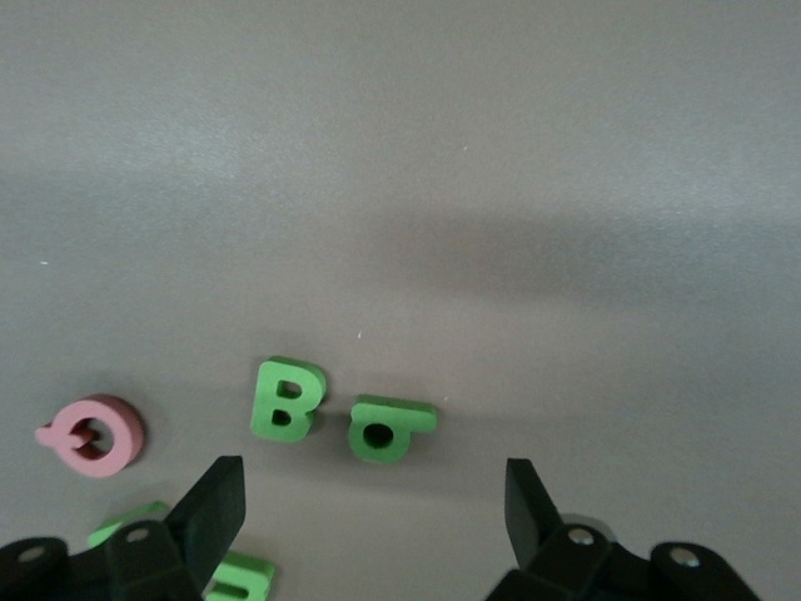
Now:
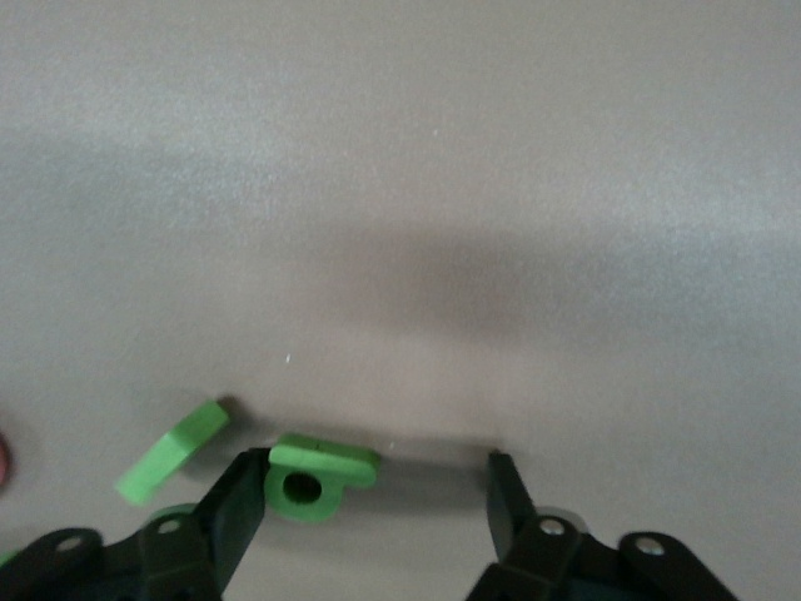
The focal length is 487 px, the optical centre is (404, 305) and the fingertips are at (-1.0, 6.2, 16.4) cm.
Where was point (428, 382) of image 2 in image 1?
[472, 346]
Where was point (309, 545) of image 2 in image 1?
[385, 481]
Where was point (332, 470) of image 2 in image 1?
[401, 420]
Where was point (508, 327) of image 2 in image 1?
[533, 298]
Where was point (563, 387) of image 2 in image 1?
[580, 342]
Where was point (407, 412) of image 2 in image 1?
[457, 371]
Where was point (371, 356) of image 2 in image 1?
[425, 328]
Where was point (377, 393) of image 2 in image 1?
[432, 357]
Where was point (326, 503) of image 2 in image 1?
[397, 447]
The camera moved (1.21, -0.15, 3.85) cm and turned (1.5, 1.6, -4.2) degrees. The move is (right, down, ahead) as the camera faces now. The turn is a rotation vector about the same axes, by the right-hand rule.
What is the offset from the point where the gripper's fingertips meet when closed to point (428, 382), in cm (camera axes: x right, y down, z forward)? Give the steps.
Same point in image 1: (472, 346)
Lens distortion: small
Without the rotation = (472, 346) rotated by (-1.5, -1.6, 4.2) degrees = (455, 363)
Parallax in x = 455 − 428 = 27 px
Pixels from centre = 455 − 404 = 51 px
Depth = (focal length × move right − pixels from centre × move ahead) / parallax = (487 × 1.21 − 51 × 3.85) / 27 = (589.27 − 196.35) / 27 = 392.92 / 27 = 14.6 cm
Right of the camera = (x − centre x) × depth / focal length = (428 − 404) × 14.6 / 487 = 0.7 cm
Down from the camera = (y − centre y) × depth / focal length = (382 − 305) × 14.6 / 487 = 2.3 cm
Offset = (right, down, depth) − fingertips = (0.7, 2.3, 14.6) − (-1.0, 6.2, 16.4) = (1.7, -3.9, -1.8) cm
Between the fingers? no
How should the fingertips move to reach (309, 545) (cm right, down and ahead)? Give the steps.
Same point in image 1: (385, 481)
Lens distortion: small
Without the rotation = (385, 481) rotated by (-1.5, -1.6, 4.2) degrees = (358, 493)
Parallax in y = 493 − 545 = -52 px
Pixels from centre = 493 − 305 = 188 px
Depth = (focal length × move down − pixels from centre × move ahead) / parallax = (487 × (-0.15) − 188 × 3.85) / (-52) = (-73.05 − 723.8) / (-52) = -796.85 / (-52) = 15.3 cm
Right of the camera = (x − centre x) × depth / focal length = (309 − 404) × 15.3 / 487 = -3.0 cm
Down from the camera = (y − centre y) × depth / focal length = (545 − 305) × 15.3 / 487 = 7.5 cm
Offset = (right, down, depth) − fingertips = (-3.0, 7.5, 15.3) − (-1.0, 6.2, 16.4) = (-2.0, 1.3, -1.1) cm
Between the fingers? maybe
